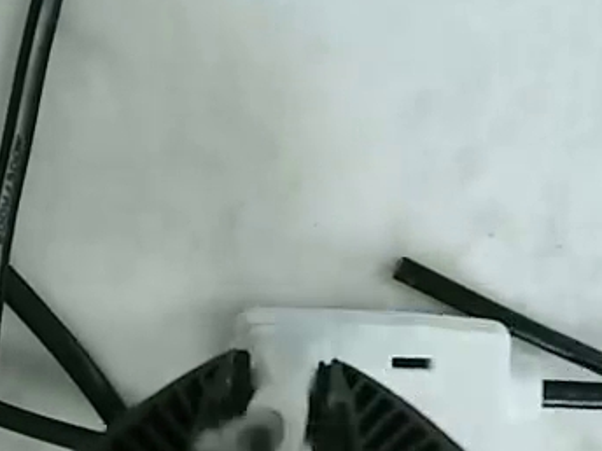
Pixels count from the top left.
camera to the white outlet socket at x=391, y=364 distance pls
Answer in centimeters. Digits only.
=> 14.5
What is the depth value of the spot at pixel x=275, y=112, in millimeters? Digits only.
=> 148
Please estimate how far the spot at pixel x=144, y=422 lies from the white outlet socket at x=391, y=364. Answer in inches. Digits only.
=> 2.2
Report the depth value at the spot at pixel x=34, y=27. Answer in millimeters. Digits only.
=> 143
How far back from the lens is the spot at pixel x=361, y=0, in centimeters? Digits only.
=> 14.9
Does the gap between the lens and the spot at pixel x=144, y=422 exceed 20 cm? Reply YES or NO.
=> NO
